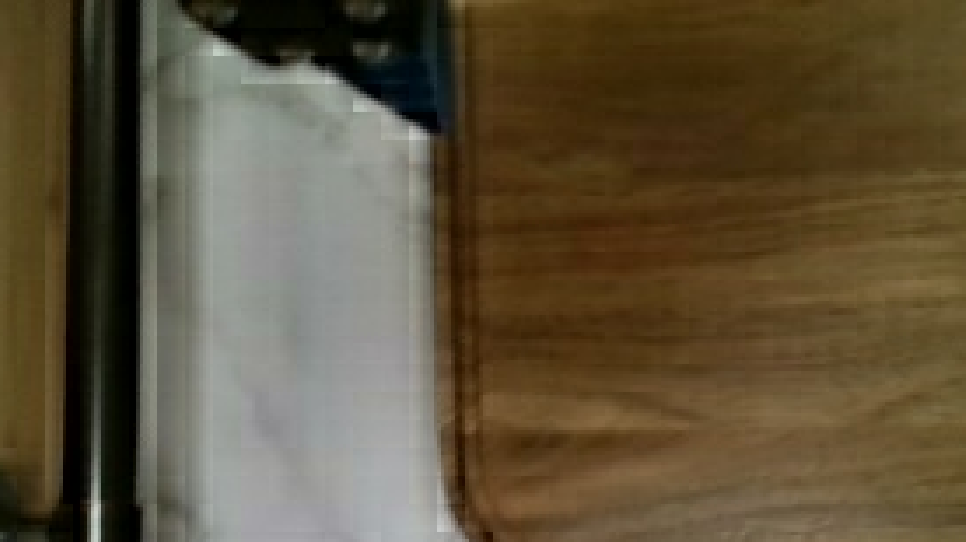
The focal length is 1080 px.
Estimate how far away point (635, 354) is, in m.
0.373
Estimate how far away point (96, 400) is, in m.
0.318
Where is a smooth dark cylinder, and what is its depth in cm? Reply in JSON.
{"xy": [96, 515], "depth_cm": 31.4}
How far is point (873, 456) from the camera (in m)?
0.358
